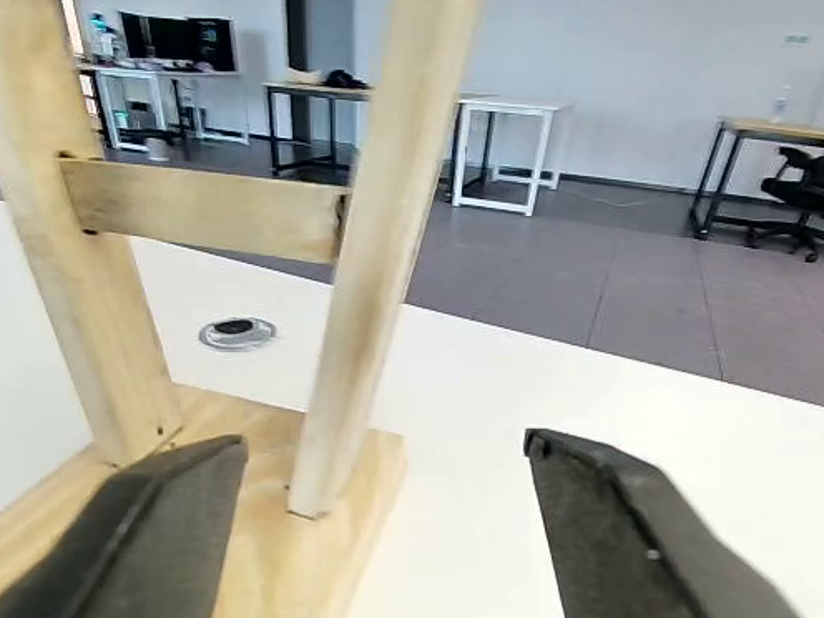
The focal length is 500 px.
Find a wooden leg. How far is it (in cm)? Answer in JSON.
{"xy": [377, 273], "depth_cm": 16.3}
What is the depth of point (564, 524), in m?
0.085
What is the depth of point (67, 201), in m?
0.185
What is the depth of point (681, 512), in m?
0.065
